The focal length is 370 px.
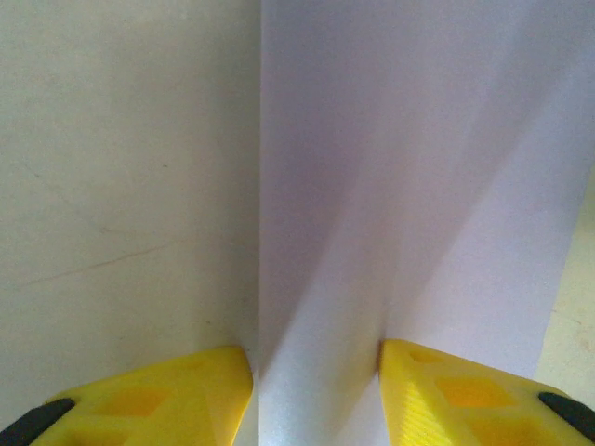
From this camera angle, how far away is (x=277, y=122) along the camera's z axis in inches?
2.66

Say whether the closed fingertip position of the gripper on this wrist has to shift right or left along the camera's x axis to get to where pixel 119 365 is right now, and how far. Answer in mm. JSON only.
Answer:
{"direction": "left", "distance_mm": 41}

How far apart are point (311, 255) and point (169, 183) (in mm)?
32

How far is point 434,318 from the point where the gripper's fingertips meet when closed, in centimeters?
3.5

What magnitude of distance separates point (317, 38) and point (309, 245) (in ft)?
0.129

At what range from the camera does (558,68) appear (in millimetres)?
78

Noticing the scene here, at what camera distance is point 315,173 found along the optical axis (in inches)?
2.82

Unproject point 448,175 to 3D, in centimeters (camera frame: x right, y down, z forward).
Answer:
(3.3, -1.0, 8.1)

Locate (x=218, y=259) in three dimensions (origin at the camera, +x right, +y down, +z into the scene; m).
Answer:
(-0.016, 0.008, 0.076)

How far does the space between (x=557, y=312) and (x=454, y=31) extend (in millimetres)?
87

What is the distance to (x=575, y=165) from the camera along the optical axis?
89 millimetres

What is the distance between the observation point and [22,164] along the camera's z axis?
6.2 centimetres

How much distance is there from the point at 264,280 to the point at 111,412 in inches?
1.41

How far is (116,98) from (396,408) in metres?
0.083

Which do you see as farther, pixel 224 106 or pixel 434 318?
pixel 434 318

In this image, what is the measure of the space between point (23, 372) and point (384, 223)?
8.1cm

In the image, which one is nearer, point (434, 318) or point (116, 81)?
point (116, 81)

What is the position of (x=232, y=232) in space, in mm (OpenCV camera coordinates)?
(-13, 2, 75)

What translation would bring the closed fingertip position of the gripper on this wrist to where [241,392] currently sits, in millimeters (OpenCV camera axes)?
(-15, 4, -10)

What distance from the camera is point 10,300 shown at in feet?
0.226

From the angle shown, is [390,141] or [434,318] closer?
[390,141]

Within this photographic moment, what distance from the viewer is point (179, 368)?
0.246 ft

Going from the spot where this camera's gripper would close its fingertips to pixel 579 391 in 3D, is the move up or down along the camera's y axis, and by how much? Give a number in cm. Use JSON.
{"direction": "down", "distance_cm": 2.3}

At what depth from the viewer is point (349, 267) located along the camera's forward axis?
80 mm

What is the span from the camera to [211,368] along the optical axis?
76mm
